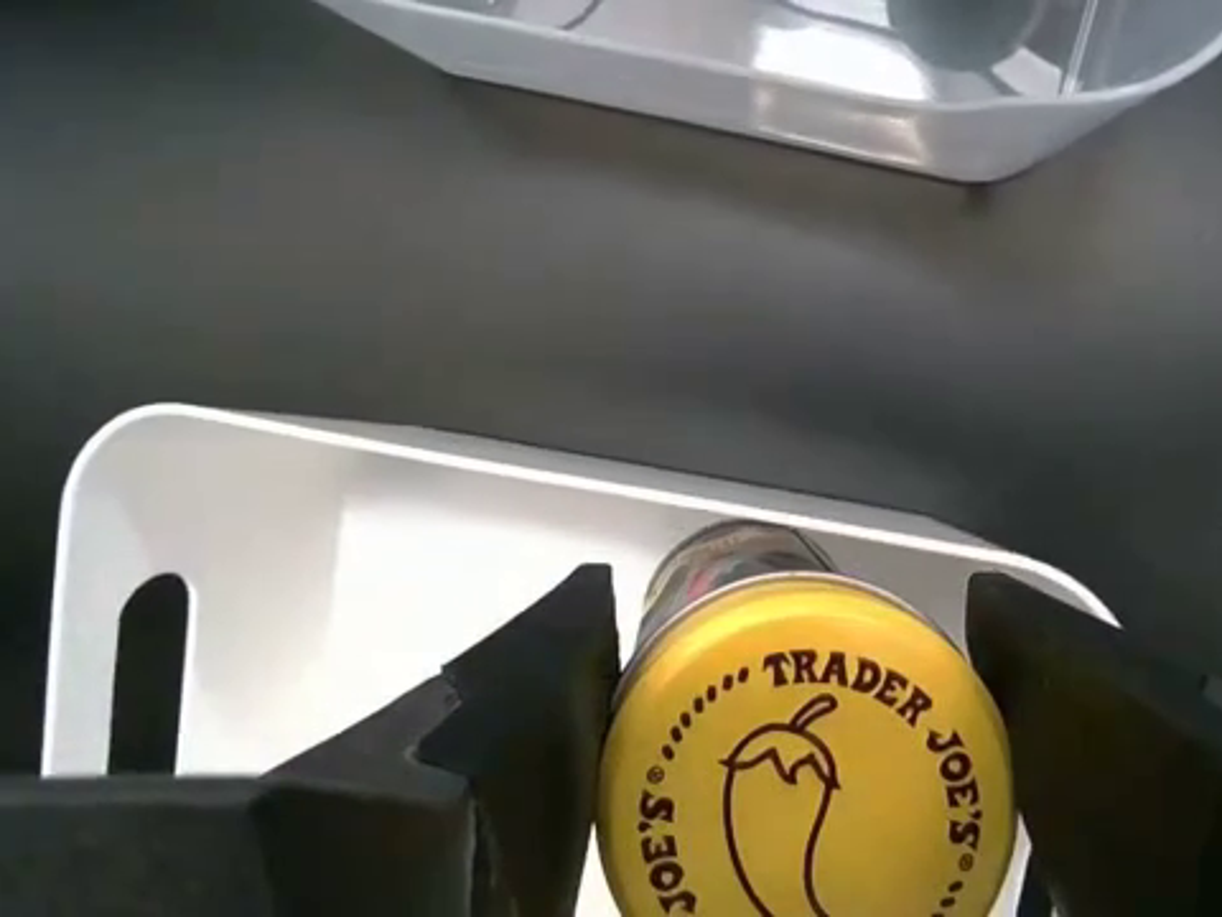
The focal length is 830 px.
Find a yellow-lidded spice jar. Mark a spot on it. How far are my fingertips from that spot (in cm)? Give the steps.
Where the fingertips would meet: at (797, 604), depth ≈ 10.9 cm
Yellow-lidded spice jar: at (805, 767), depth ≈ 8.5 cm
Forward = object depth - fingertip depth = 8.5 - 10.9 = -2.4 cm
Right of the fingertips ≈ -0.1 cm
Down from the fingertips ≈ 1.3 cm
Total distance = √(forward² + right² + down²) = √((-2.4)² + (-0.1)² + 1.3²) = 2.7 cm
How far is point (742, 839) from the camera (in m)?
0.084
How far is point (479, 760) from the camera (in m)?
0.059
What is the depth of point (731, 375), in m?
0.215
